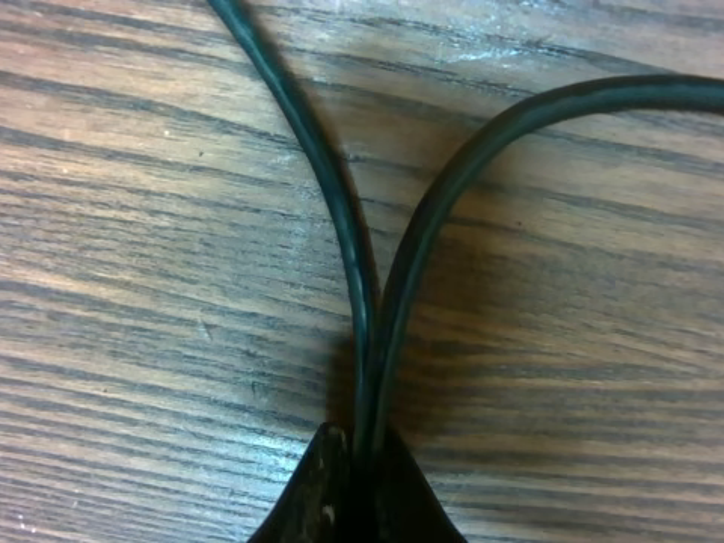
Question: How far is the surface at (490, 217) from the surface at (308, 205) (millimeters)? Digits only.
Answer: 31

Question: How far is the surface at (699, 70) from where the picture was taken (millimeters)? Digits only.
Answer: 74

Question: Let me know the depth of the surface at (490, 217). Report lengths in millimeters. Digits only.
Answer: 83

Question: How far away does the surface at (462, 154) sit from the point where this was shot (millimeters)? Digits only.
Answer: 81

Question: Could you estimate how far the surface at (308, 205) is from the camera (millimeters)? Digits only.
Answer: 86

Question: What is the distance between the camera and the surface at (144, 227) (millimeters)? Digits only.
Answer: 89

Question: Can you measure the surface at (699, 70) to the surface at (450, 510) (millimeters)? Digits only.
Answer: 91

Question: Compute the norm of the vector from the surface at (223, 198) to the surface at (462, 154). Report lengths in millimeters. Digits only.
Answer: 42

